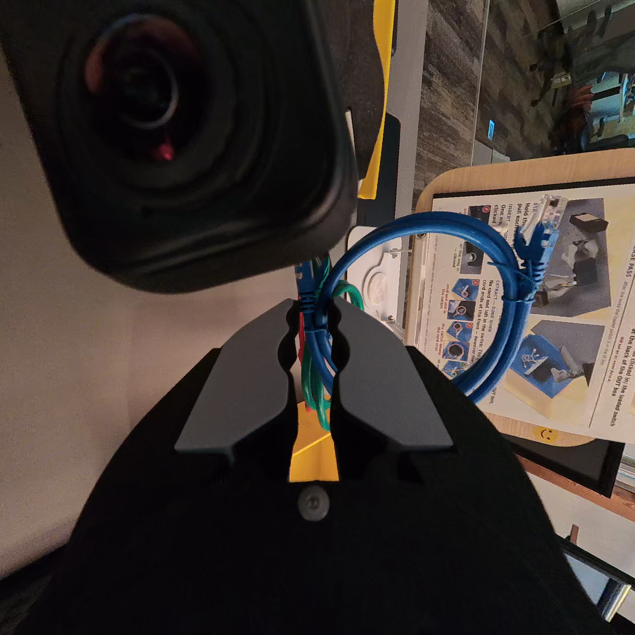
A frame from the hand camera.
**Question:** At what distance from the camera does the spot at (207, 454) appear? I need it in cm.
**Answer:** 6.3 cm

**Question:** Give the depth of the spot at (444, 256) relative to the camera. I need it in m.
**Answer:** 0.349 m

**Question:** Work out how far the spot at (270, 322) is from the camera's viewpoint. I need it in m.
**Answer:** 0.109 m

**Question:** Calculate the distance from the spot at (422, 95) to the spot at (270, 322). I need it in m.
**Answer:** 2.270 m

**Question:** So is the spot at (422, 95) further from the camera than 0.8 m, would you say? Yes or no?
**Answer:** Yes

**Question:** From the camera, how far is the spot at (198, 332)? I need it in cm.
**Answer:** 31.5 cm

